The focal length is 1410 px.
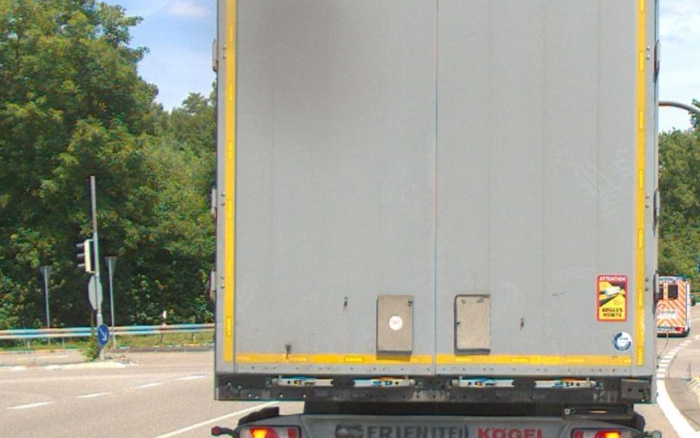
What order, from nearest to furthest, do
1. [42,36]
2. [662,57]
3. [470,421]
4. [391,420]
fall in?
1. [662,57]
2. [391,420]
3. [470,421]
4. [42,36]

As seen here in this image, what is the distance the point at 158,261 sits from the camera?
6253 cm

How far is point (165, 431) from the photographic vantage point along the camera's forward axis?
18.7 m

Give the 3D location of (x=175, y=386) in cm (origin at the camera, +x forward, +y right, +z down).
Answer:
(2969, -358, 331)

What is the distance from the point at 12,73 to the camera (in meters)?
58.7

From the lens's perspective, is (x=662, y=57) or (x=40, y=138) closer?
(x=662, y=57)

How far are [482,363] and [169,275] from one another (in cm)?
5464

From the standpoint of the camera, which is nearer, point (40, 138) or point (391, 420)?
point (391, 420)

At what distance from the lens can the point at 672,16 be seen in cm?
782

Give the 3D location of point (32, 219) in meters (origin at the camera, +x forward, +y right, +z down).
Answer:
(58.74, -12.57, 0.06)

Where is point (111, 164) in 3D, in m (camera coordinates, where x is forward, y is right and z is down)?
(57.77, -9.33, -2.02)

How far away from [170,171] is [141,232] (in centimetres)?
434

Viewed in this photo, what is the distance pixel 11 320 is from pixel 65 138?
7220 mm

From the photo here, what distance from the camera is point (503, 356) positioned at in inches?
311

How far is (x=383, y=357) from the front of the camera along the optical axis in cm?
800

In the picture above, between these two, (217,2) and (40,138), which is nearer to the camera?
(217,2)

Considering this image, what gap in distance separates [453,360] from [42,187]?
5160 cm

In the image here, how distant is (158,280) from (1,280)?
6.42 m

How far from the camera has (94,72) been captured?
58.7 metres

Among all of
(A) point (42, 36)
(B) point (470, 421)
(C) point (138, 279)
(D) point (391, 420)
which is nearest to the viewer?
(D) point (391, 420)

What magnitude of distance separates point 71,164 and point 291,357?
164 ft

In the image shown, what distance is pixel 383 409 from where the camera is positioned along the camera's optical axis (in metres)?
10.2

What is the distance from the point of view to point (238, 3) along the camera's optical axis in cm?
827
